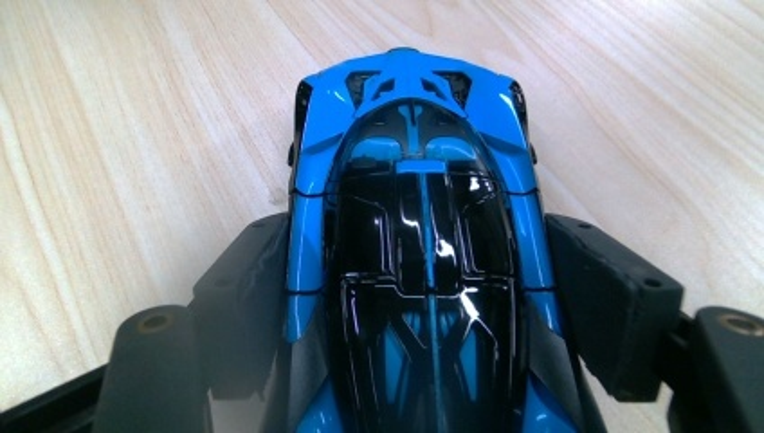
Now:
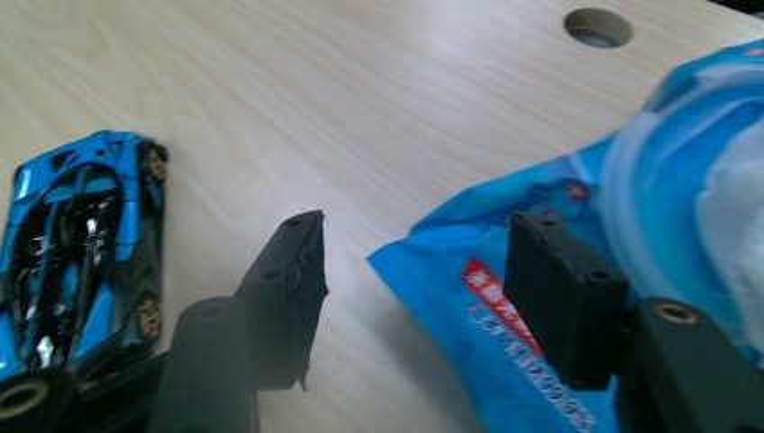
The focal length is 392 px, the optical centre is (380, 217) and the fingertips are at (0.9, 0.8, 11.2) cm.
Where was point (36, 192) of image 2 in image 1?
[339, 135]
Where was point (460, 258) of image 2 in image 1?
out of view
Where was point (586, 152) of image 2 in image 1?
out of view
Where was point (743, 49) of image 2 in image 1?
out of view
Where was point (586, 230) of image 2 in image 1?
out of view
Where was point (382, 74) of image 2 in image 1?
out of view
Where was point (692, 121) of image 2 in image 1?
out of view
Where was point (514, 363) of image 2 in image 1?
out of view
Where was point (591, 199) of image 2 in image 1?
out of view
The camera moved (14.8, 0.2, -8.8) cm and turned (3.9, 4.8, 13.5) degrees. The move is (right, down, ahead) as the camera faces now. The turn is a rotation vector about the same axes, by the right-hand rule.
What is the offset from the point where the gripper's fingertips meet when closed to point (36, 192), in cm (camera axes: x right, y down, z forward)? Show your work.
Same point in image 1: (339, 135)
Lens distortion: small
Corrected for the turn = (339, 135) rotated by (-3.9, -4.8, -13.5) degrees = (291, 177)
Disparity in x = 291 - 36 = 255 px
Pixels from centre = 291 - 380 = -89 px
Depth = (focal length * move right - pixels from centre * move ahead) / disparity = (392 * 14.8 - (-89) * (-8.8)) / 255 = (5801.6 - 783.2) / 255 = 5018.4 / 255 = 19.7 cm
Right of the camera = (x - centre x) * depth / focal length = (36 - 380) * 19.7 / 392 = -17.3 cm
Down from the camera = (y - centre y) * depth / focal length = (192 - 217) * 19.7 / 392 = -1.3 cm
Offset = (right, down, depth) - fingertips = (-17.3, -1.3, 19.7) - (0.9, 0.8, 11.2) = (-18.2, -2.1, 8.5) cm
Between the fingers? no
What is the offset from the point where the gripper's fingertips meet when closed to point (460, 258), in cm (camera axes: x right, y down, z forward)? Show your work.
Same point in image 1: out of view, so can't triangulate
Depth ~ 14.5 cm
Right of the camera = (x - centre x) * depth / focal length = (460 - 380) * 14.5 / 392 = 3.0 cm
Down from the camera = (y - centre y) * depth / focal length = (258 - 217) * 14.5 / 392 = 1.5 cm
Offset = (right, down, depth) - fingertips = (3.0, 1.5, 14.5) - (0.9, 0.8, 11.2) = (2.1, 0.7, 3.3) cm
Between the fingers? no
